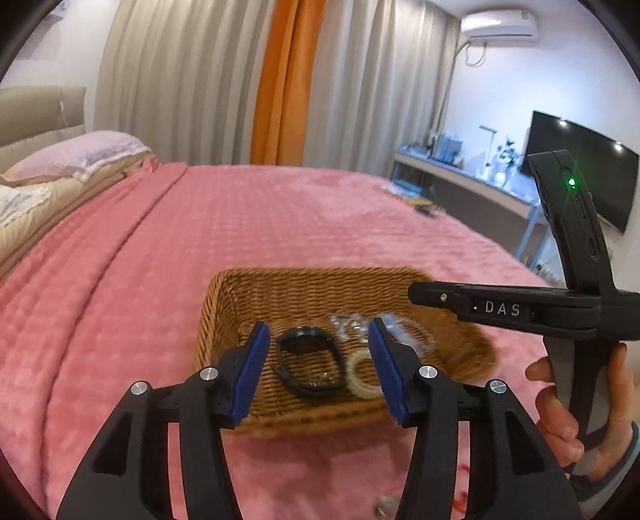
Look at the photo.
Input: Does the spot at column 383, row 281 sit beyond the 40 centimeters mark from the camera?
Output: No
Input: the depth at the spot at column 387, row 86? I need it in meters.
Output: Roughly 1.679 meters
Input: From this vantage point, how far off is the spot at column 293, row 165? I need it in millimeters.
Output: Roughly 1843 millimeters
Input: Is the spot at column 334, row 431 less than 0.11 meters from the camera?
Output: No
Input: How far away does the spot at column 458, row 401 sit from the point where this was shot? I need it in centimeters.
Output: Roughly 6.5 centimeters
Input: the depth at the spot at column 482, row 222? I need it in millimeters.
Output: Roughly 1544 millimeters
